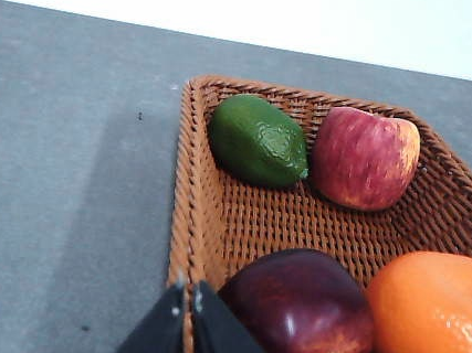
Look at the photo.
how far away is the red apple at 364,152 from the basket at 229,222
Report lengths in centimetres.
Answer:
10.0 centimetres
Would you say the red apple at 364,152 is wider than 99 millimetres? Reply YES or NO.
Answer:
NO
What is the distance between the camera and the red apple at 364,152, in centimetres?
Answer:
33.1 centimetres
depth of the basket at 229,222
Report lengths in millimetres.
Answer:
333 millimetres
